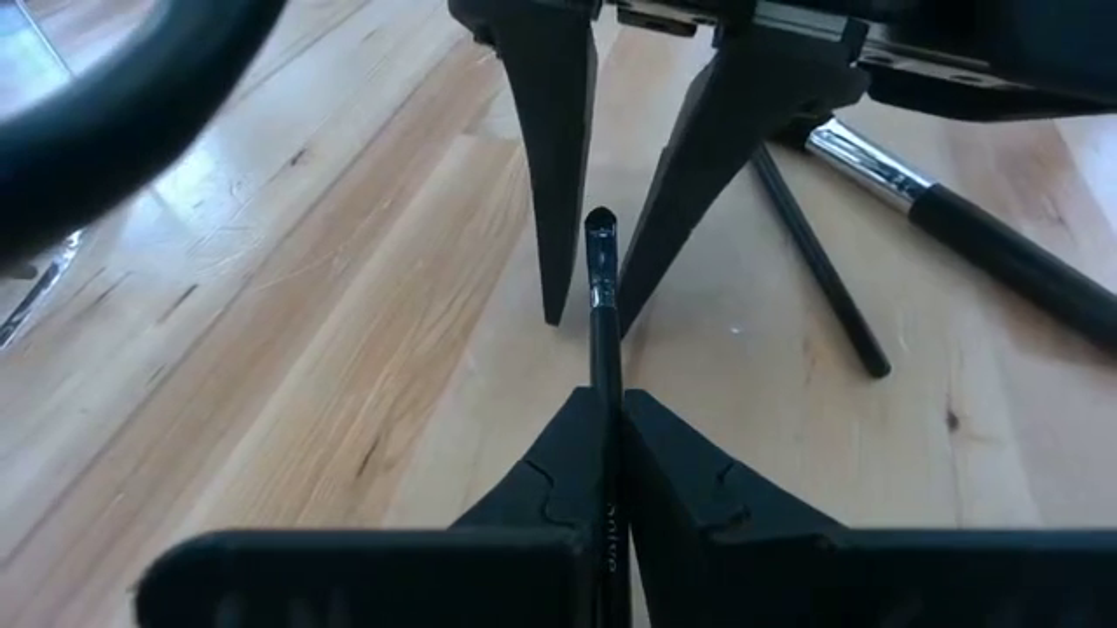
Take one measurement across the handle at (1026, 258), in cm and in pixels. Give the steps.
Physical span: about 1.3 cm
Edges: (1009, 285), (1036, 244)
Span in pixels = sqrt((1036 - 1009)^2 + (285 - 244)^2) = 49 px
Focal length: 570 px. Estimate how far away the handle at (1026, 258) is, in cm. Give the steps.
Distance from the camera = focal length * physical span / span in pixels = 570 * 1.3 / 49 = 15.1 cm
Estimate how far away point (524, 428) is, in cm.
13.7
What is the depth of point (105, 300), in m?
0.176
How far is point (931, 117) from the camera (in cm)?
21.5
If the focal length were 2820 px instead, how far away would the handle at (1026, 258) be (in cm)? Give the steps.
Distance from the camera = focal length * physical span / span in pixels = 2820 * 1.3 / 49 = 74.8 cm
